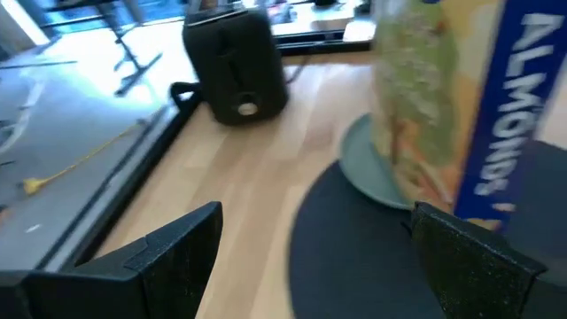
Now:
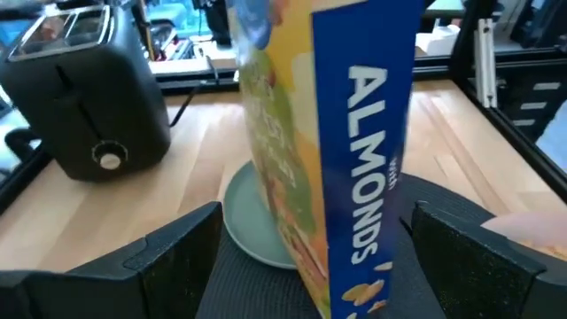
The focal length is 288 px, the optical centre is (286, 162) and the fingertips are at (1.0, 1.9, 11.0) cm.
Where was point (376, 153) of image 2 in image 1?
[531, 93]
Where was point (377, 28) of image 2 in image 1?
out of view
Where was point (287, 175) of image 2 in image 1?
[428, 116]
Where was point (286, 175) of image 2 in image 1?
[426, 116]
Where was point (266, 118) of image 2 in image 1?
[416, 65]
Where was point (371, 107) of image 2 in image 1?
[538, 50]
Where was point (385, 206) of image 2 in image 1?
[521, 144]
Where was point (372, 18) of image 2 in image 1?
out of view
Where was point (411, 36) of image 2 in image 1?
out of view
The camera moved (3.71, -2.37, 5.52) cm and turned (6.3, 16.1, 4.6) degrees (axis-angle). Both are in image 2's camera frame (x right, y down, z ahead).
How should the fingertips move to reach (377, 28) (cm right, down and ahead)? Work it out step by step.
Same point in image 1: out of view, so can't triangulate
Estimated depth ≈ 10.5 cm
Right of the camera = (x - centre x) * depth / focal length = (377 - 286) * 10.5 / 288 = 3.3 cm
Down from the camera = (y - centre y) * depth / focal length = (28 - 162) * 10.5 / 288 = -4.9 cm
Offset = (right, down, depth) - fingertips = (3.3, -4.9, 10.5) - (1.0, 1.9, 11.0) = (2.3, -6.8, -0.5) cm
Would closing now pinch that exact spot? no
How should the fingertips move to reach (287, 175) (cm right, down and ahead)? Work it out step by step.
Same point in image 1: (428, 116)
Lens distortion: small
Corrected for the turn = (428, 116) rotated by (-6.3, -16.1, -4.6) degrees = (334, 144)
Disparity in x = 334 - 287 = 47 px
Pixels from centre = 334 - 286 = 48 px
Depth = (focal length * move right - pixels from centre * move ahead) / disparity = (288 * 3.71 - 48 * 5.52) / 47 = (1068.48 - 264.96) / 47 = 803.52 / 47 = 17.1 cm
Right of the camera = (x - centre x) * depth / focal length = (287 - 286) * 17.1 / 288 = 0.1 cm
Down from the camera = (y - centre y) * depth / focal length = (175 - 162) * 17.1 / 288 = 0.8 cm
Offset = (right, down, depth) - fingertips = (0.1, 0.8, 17.1) - (1.0, 1.9, 11.0) = (-0.9, -1.1, 6.1) cm
Would closing now pinch that exact spot? no
